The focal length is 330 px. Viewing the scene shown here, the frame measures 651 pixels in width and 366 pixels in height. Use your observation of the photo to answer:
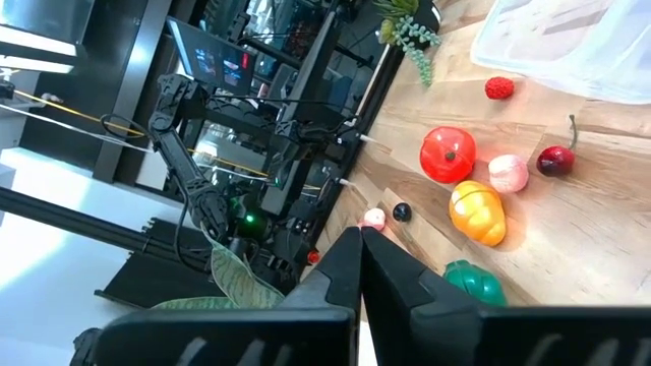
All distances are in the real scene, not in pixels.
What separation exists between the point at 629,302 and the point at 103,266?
3.712m

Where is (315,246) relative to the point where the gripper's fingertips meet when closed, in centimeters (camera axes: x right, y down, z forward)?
(-4.9, 13.2, 67.8)

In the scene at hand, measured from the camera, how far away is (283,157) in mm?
639

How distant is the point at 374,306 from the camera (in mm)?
83

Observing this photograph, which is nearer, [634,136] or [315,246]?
[634,136]

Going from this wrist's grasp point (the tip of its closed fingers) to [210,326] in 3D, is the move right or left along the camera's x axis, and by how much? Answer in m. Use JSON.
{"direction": "left", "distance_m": 0.024}

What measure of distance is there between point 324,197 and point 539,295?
22.52 inches

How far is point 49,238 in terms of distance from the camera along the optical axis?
3.052 meters

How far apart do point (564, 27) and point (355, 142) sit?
0.475 m

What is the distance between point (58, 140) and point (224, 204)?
361.8 centimetres

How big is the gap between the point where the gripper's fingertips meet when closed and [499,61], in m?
0.190

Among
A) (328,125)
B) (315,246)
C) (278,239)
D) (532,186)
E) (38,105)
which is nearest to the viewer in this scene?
(532,186)

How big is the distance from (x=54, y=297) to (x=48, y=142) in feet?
4.856

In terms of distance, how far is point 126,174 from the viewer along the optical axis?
340.9cm

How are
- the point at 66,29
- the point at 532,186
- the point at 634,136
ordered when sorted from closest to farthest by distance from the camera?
1. the point at 634,136
2. the point at 532,186
3. the point at 66,29

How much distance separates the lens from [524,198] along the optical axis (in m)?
0.274

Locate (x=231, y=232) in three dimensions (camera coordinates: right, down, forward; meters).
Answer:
(-0.170, 0.083, 0.558)

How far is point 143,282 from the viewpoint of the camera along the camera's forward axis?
3023mm

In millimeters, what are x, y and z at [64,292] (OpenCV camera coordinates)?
(-2220, 904, 2717)

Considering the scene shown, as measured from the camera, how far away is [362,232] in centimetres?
10.1

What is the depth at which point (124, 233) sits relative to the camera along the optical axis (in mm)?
717

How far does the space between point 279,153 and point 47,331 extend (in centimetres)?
294.1

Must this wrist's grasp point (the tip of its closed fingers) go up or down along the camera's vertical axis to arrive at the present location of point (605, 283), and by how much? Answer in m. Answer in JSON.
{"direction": "down", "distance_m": 0.041}

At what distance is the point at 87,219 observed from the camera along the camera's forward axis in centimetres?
69.5

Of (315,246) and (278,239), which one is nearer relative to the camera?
(278,239)

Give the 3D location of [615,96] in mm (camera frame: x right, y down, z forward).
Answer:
(197, -61, 228)

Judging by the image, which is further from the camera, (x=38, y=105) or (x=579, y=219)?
(x=38, y=105)
